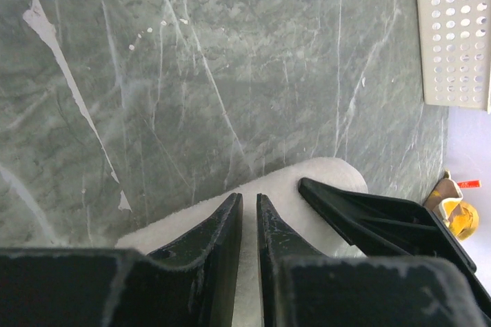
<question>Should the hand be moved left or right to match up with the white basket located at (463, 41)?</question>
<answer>right</answer>
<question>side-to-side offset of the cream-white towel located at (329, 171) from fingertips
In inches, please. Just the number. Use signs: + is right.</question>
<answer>2.1</answer>
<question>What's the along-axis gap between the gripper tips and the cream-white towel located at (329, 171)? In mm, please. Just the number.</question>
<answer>49</answer>
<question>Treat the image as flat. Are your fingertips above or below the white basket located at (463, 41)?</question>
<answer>below</answer>
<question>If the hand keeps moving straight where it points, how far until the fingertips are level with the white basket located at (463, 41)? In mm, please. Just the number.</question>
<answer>266</answer>
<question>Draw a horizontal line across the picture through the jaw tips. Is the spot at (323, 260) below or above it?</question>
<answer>below</answer>
